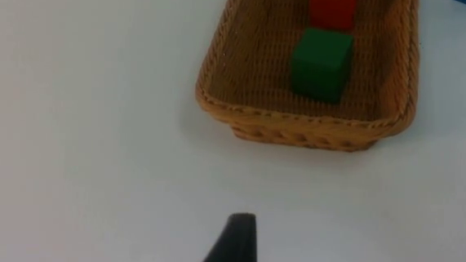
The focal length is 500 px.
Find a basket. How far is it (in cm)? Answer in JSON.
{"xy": [243, 80], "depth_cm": 52.1}
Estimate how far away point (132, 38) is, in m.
0.591
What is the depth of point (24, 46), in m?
0.592
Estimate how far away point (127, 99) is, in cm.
53.0
